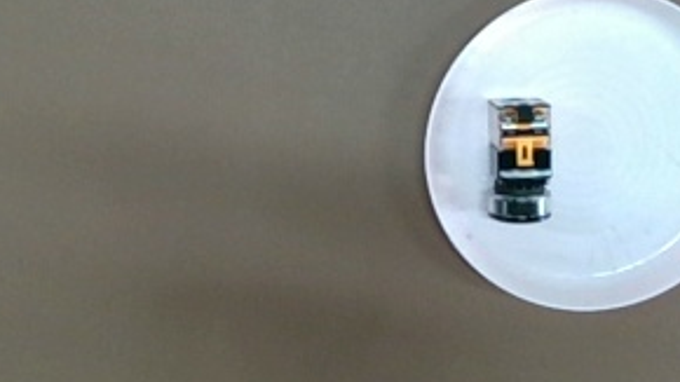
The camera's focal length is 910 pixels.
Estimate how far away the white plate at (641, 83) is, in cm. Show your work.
Physical size ≈ 18.7 cm
Edges: (519, 5), (663, 292)
Apparent size = √((663 - 519)² + (292 - 5)²) = 321 px
Depth = focal length × physical size / apparent size = 910 × 18.7 / 321 = 53.0 cm
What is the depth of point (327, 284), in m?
0.546
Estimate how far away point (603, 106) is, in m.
0.519
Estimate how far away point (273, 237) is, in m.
0.543
